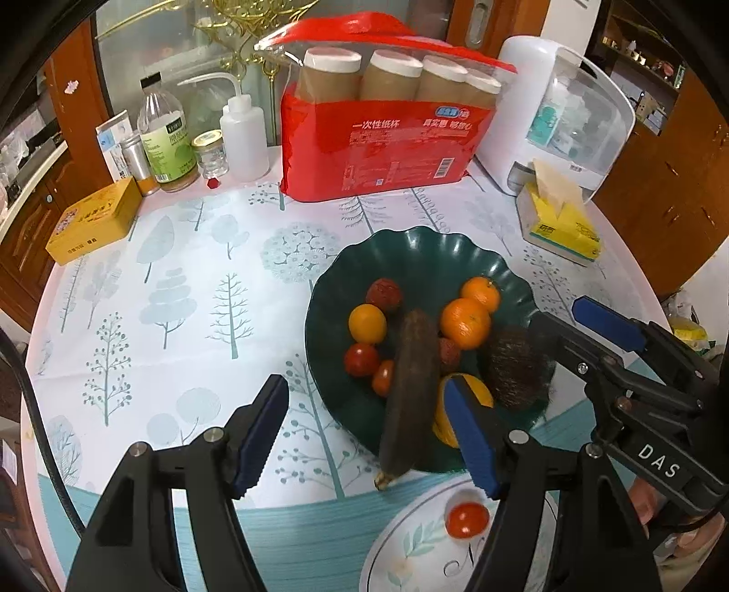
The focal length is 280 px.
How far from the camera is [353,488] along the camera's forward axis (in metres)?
0.186

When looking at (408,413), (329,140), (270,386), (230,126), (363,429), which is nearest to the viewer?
(270,386)

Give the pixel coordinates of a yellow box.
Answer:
[94,220]

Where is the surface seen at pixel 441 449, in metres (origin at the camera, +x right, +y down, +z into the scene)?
(0.062, 0.110, 0.193)

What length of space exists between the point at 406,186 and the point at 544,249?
227 millimetres

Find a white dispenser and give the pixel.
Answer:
(556, 113)

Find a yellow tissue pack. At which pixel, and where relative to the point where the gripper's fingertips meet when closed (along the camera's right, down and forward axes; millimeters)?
(558, 222), offset (273, -154, 177)

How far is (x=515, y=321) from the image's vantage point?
263 mm

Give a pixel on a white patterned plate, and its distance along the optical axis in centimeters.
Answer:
[410,547], 16.2 centimeters

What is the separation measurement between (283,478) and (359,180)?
33.0 cm

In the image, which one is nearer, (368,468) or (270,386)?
(270,386)

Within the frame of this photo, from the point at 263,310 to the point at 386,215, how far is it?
0.628 ft

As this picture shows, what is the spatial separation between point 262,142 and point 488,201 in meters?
0.350

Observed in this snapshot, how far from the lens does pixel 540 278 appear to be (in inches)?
12.47

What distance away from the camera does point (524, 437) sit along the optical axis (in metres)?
0.070

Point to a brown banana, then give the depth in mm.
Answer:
(409, 392), 172 mm

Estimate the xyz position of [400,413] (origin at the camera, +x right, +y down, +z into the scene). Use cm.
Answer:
(2.3, 6.5, 16.6)

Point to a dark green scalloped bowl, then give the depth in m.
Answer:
(410, 247), 0.290 m

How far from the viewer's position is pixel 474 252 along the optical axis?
29.1 centimetres

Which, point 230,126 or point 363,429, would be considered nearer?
point 363,429

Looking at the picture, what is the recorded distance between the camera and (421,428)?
165 mm

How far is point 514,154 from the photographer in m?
0.330

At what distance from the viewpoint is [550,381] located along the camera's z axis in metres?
0.221
